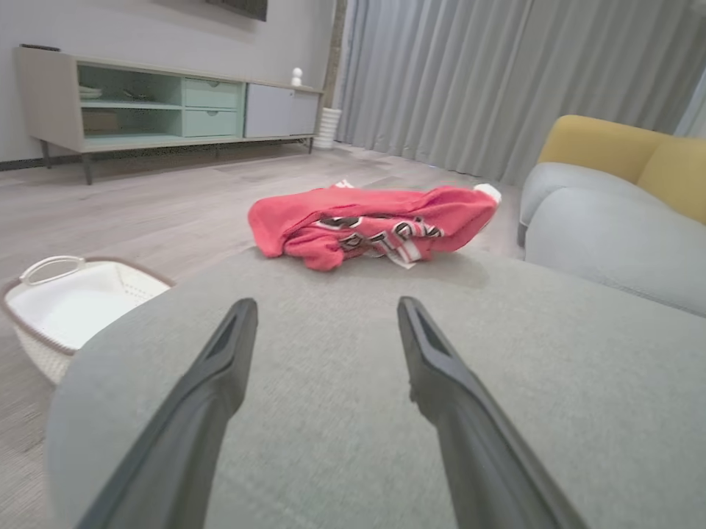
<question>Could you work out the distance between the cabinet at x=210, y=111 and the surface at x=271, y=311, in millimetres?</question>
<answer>2034</answer>
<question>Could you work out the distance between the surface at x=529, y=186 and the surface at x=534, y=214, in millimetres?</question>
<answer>496</answer>
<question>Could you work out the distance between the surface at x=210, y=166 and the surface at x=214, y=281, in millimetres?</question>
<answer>2044</answer>
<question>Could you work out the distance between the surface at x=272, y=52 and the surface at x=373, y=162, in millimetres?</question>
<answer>1205</answer>
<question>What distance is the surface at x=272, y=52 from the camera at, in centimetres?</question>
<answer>272.3</answer>
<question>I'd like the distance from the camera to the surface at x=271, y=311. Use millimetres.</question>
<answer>301</answer>
